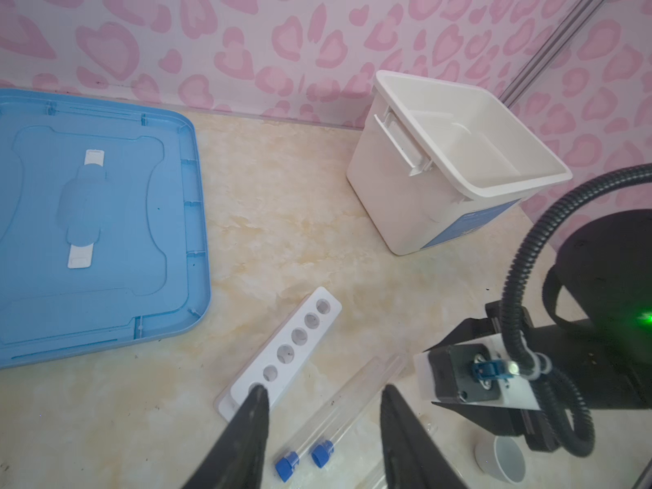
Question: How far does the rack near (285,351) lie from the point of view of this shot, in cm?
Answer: About 27.6 centimetres.

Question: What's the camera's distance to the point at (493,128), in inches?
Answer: About 22.0 inches.

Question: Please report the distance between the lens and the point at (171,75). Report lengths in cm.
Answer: About 45.0 centimetres.

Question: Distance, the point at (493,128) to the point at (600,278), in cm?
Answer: About 51.2 centimetres.

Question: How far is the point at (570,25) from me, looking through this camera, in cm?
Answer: About 64.1 centimetres.

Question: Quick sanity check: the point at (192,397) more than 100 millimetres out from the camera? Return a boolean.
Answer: True

